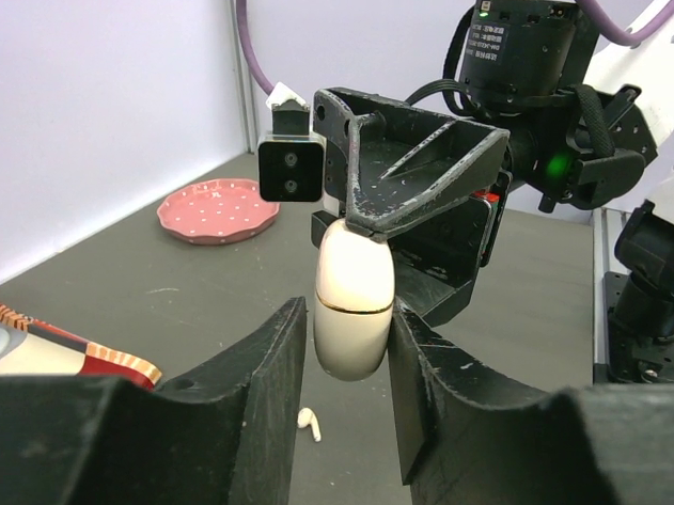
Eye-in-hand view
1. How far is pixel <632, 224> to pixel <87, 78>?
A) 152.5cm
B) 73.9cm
B
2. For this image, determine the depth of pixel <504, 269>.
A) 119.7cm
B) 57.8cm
B
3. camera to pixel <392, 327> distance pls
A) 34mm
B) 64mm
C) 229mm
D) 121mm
D
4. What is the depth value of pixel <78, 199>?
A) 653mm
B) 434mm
A
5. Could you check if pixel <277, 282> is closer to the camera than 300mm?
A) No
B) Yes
A
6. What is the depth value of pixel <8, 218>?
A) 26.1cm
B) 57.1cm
B
